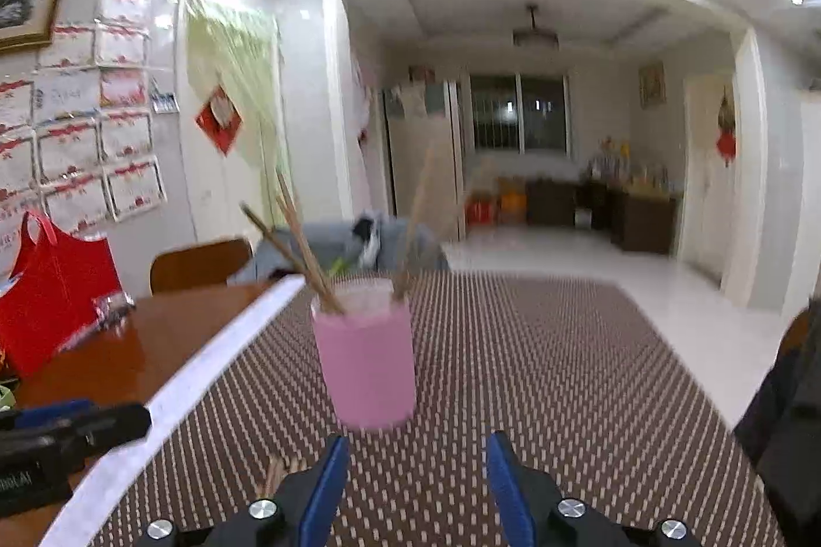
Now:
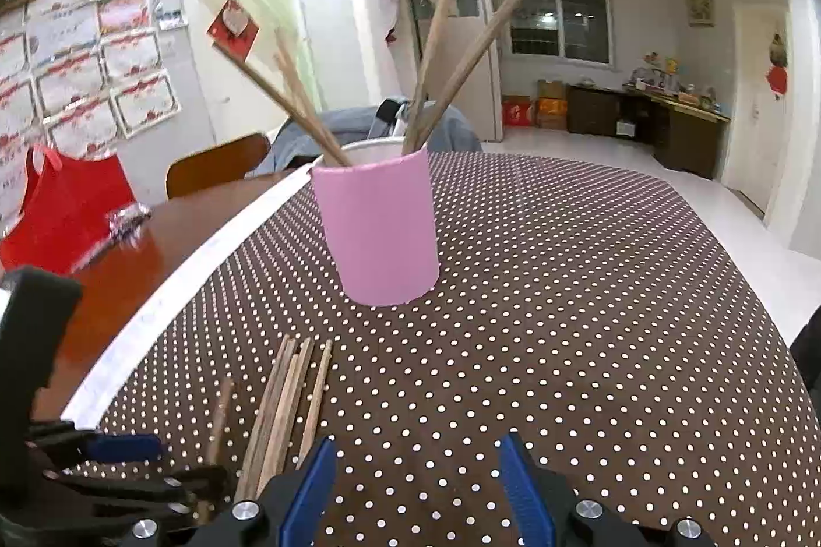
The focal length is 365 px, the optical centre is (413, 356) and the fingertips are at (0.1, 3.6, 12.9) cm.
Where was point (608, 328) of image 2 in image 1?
[571, 442]
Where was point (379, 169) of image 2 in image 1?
[371, 327]
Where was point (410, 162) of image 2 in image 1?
[397, 320]
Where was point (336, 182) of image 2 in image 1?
[337, 331]
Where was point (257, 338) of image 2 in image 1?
[255, 456]
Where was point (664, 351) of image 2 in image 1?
[621, 455]
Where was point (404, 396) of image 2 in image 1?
[394, 506]
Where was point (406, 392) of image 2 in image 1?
[396, 503]
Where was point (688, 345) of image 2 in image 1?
[642, 446]
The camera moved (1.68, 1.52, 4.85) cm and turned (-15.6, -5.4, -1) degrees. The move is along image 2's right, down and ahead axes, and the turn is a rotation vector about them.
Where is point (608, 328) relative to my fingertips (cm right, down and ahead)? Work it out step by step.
Same point in image 1: (571, 442)
Lens distortion: too large to triangulate
Estimated depth ~ 24.7 cm
Right of the camera ~ 14.7 cm
Down from the camera ~ -2.1 cm
Offset = (right, down, depth) - fingertips = (14.7, -2.1, 24.7) - (0.1, 3.6, 12.9) = (14.6, -5.7, 11.8) cm
If I closed now, would that point be between the fingertips? no
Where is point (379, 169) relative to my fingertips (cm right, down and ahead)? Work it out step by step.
Same point in image 1: (371, 327)
Lens distortion: too large to triangulate
Estimated depth ~ 20.1 cm
Right of the camera ~ -2.0 cm
Down from the camera ~ -11.4 cm
Offset = (right, down, depth) - fingertips = (-2.0, -11.4, 20.1) - (0.1, 3.6, 12.9) = (-2.1, -15.0, 7.2) cm
If I closed now, would that point be between the fingertips? no
